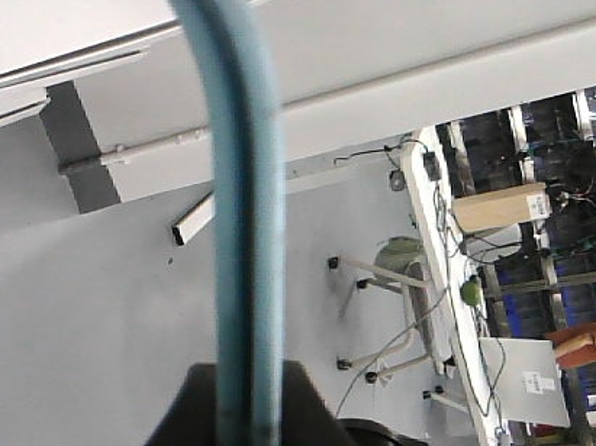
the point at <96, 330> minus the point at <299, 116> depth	0.24 m
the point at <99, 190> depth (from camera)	1.63 m
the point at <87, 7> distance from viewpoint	0.59 m
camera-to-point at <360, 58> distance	1.34 m
